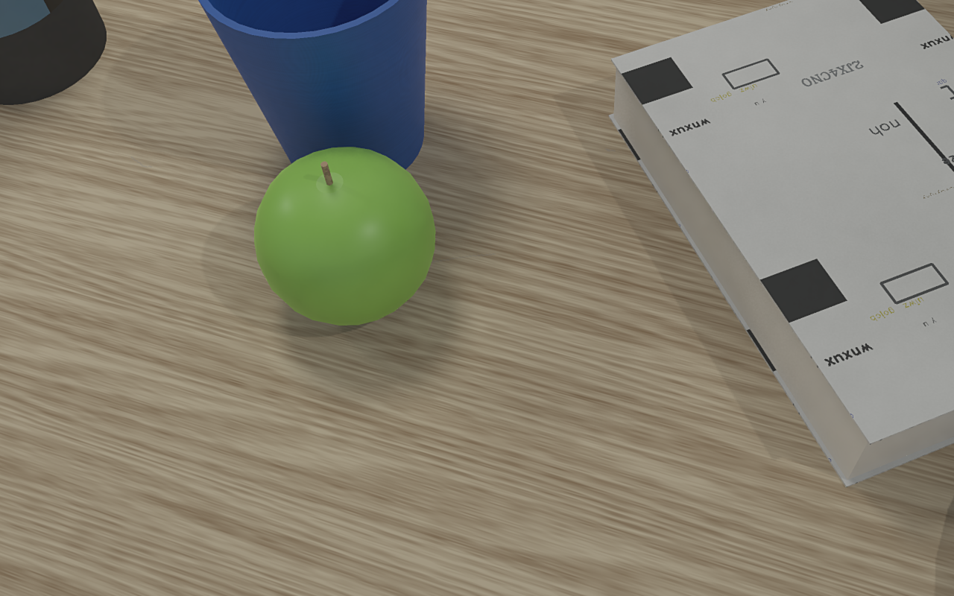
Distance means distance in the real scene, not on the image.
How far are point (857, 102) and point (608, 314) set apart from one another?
0.432 feet

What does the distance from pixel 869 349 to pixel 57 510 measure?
0.295 meters

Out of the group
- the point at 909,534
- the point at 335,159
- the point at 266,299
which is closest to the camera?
the point at 909,534

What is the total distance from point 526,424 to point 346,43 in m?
0.154

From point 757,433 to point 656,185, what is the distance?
0.120 metres

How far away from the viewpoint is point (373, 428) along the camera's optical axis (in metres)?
0.386

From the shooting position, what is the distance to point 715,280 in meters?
0.410

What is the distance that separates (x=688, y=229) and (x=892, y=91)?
0.098m

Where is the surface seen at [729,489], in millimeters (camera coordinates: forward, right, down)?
(361, 89, 68)

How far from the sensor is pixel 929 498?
35.4 cm

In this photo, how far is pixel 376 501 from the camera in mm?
369

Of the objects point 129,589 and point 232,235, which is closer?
point 129,589

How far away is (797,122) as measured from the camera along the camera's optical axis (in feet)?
1.338

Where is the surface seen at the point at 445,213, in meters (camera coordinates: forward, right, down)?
(0.441, -0.014, -0.036)

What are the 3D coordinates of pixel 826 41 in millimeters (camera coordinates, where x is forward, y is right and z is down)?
(432, 147, -108)

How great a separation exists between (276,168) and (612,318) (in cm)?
16.8

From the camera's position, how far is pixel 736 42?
435 mm

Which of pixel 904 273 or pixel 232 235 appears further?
pixel 232 235

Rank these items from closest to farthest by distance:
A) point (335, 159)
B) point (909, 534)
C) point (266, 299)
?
point (909, 534) → point (335, 159) → point (266, 299)

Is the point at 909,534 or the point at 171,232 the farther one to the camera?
the point at 171,232

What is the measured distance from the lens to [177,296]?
0.427m

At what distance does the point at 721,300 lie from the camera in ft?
1.331

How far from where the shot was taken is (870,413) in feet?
1.100
